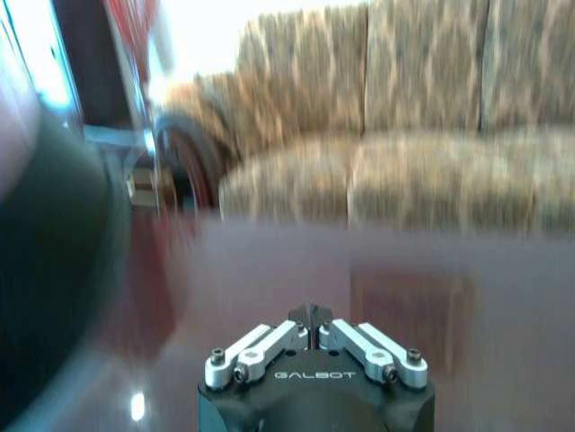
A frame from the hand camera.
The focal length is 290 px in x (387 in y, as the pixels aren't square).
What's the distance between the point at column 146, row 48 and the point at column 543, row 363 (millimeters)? 2417 mm
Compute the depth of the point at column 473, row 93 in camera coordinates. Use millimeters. 1404 mm
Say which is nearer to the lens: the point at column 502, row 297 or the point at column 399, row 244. the point at column 502, row 297
